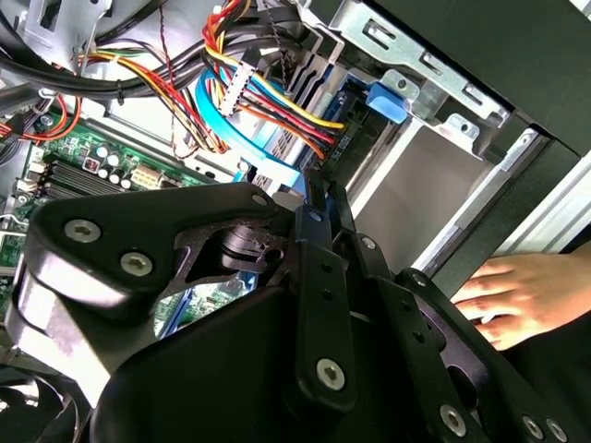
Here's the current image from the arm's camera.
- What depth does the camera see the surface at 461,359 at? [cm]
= 9.9
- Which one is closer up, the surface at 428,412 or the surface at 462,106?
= surface at 428,412
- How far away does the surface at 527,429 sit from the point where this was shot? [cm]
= 7.7
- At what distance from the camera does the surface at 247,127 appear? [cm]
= 28.8
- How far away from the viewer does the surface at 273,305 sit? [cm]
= 8.5
